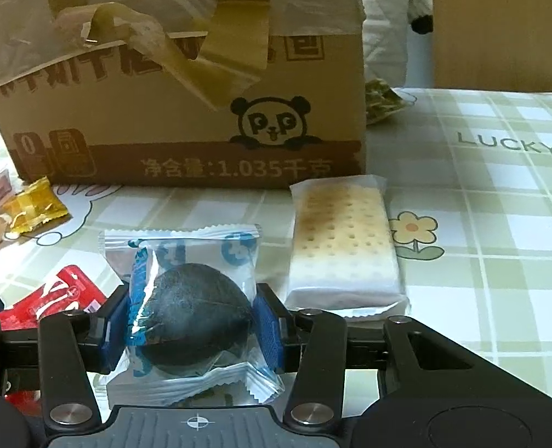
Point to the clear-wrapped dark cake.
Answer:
[192, 322]

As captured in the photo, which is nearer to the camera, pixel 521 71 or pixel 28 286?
pixel 28 286

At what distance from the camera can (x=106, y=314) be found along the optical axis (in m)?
0.10

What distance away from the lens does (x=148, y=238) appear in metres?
0.14

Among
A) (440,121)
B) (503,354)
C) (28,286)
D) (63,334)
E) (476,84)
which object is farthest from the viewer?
(476,84)

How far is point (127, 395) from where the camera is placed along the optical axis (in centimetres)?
11.1

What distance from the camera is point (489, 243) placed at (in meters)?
0.20

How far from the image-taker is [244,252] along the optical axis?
158 mm

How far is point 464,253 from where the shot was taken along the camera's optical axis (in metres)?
0.20

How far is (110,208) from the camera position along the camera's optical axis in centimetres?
27.4

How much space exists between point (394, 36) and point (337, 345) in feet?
2.47

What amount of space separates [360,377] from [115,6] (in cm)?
18.4

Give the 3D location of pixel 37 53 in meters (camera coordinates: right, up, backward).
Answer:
(-0.161, 0.119, -0.229)

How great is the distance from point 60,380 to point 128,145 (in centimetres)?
23.2

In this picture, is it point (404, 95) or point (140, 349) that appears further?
point (404, 95)

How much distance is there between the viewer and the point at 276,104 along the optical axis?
23.0 cm

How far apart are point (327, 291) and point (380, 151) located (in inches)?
6.41

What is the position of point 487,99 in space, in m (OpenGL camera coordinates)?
(0.224, 0.119, -0.367)
